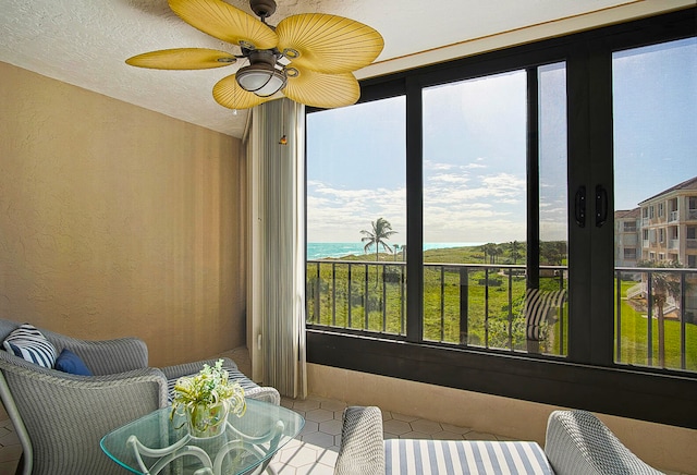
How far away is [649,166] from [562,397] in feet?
4.63

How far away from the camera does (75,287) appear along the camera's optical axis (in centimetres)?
285

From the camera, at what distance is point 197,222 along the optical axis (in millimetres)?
3812

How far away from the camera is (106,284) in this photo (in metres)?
3.04

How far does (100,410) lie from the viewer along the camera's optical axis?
1599 millimetres

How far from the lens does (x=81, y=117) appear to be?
114 inches

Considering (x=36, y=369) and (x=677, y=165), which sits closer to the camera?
(x=36, y=369)

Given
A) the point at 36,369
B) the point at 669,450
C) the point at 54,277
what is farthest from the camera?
the point at 54,277

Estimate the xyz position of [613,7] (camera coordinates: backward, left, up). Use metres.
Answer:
(-2.10, -1.45, 1.26)

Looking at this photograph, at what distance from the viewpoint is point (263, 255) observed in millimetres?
3225

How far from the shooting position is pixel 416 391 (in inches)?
106

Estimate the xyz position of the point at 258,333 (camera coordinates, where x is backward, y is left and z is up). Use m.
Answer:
(-3.22, 0.75, -0.81)

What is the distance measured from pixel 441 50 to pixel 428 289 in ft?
5.34

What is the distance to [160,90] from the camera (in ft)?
9.71

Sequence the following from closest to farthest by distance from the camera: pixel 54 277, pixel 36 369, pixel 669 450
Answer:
pixel 36 369, pixel 669 450, pixel 54 277

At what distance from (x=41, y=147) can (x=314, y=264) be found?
6.96 ft

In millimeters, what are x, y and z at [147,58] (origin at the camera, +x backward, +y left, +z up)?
(-1624, 850, 758)

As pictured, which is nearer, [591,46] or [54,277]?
[591,46]

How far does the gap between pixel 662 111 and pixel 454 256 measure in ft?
4.62

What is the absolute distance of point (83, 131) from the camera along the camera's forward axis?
2906mm

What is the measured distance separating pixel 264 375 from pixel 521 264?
84.8 inches

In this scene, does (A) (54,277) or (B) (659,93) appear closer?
(B) (659,93)

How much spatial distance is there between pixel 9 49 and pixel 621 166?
3.71 meters
